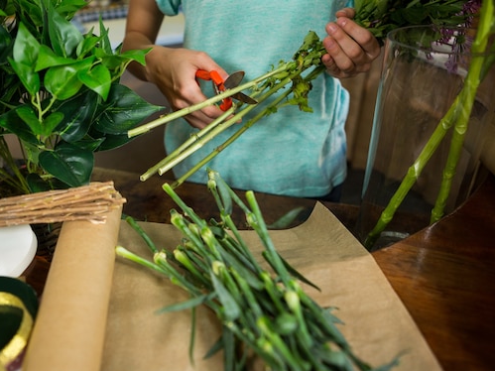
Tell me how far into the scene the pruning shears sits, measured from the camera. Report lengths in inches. approximately 49.5 in
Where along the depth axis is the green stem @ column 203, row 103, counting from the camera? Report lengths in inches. approximately 47.3 in
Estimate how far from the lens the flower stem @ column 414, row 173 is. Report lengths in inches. approximately 42.4 in
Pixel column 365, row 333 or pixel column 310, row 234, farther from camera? pixel column 310, row 234
